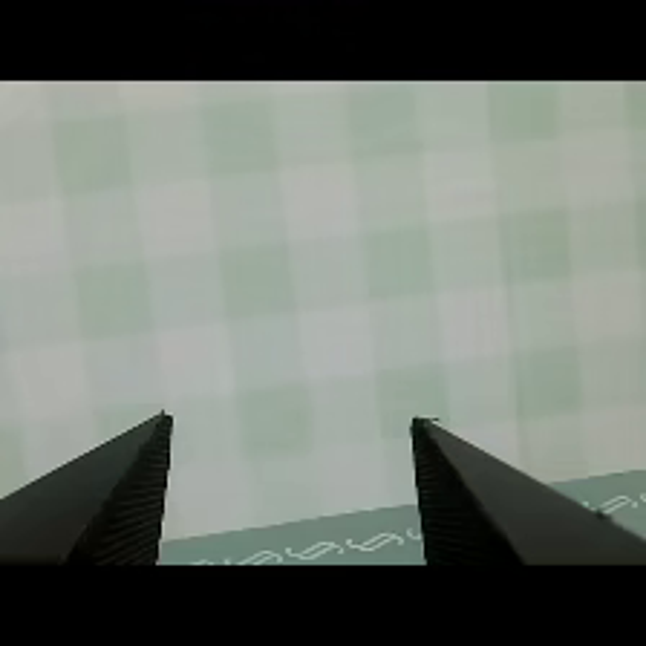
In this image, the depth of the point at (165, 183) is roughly 36 cm.
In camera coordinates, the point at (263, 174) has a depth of 37 cm.
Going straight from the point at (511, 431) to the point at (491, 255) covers 10 cm.
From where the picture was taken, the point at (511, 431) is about 39 cm away.
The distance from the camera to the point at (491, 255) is 38 cm.
